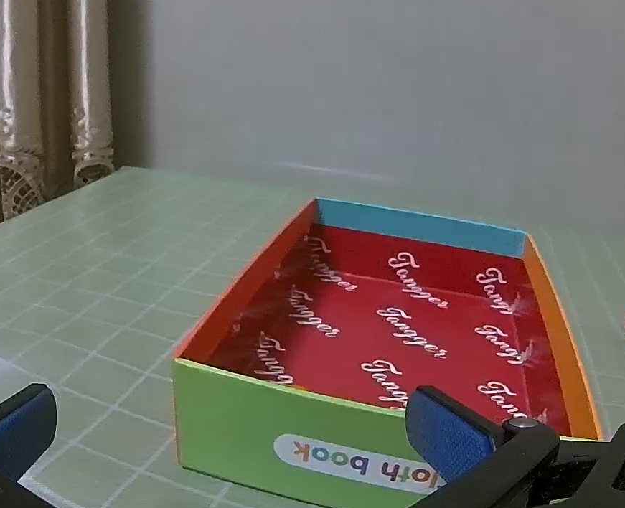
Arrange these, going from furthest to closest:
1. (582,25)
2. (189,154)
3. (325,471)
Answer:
(189,154) > (582,25) > (325,471)

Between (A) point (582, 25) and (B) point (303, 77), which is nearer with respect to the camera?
(A) point (582, 25)

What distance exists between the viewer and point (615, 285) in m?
0.444

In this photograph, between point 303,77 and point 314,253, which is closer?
point 314,253

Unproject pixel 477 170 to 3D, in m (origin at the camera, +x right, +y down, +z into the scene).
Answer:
(0.199, -0.099, 0.617)

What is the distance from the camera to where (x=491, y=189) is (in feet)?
2.032

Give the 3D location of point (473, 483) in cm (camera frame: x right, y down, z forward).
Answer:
(2.7, 3.6, 7.7)

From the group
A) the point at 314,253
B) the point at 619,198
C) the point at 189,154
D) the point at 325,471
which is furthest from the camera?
the point at 189,154

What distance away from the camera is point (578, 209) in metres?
0.592

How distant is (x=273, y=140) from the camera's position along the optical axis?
2.237ft

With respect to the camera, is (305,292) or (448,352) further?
(305,292)

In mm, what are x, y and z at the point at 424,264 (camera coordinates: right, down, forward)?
(84, 8, 397)

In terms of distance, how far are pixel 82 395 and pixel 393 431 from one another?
0.160 metres

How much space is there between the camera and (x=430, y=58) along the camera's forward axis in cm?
59.3

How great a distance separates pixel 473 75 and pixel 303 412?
51.6 cm

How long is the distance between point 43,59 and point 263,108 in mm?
306

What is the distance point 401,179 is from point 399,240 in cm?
27.0

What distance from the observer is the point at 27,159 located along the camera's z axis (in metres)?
0.627

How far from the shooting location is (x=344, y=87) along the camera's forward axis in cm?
63.4

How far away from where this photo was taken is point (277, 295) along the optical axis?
0.333 meters

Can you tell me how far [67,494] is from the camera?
0.601 feet

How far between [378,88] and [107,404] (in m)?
0.501

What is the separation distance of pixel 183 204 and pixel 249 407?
1.308ft
